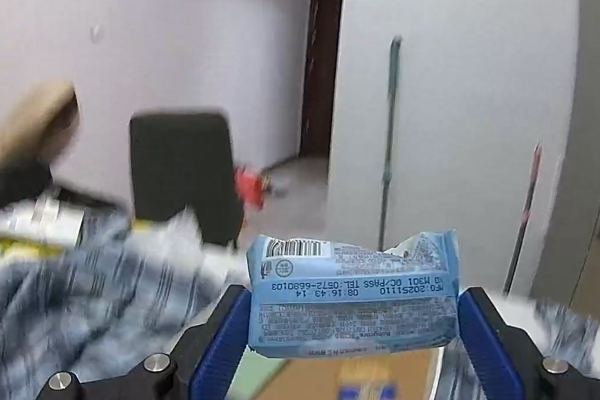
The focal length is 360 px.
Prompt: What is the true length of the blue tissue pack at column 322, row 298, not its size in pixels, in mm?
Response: About 68 millimeters, I think.

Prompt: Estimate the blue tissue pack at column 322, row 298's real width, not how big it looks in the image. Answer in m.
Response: About 0.036 meters across.

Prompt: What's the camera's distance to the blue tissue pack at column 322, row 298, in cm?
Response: I'd estimate 11.0 centimeters.

